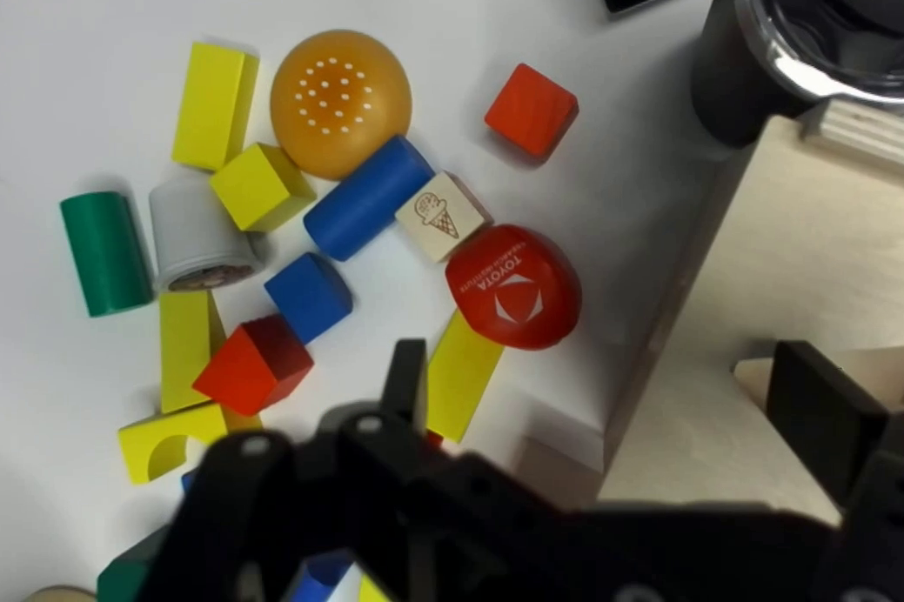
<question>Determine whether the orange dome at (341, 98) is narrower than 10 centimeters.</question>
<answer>yes</answer>
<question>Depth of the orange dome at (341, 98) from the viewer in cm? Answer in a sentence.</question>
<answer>It's about 28.8 centimeters away.</answer>
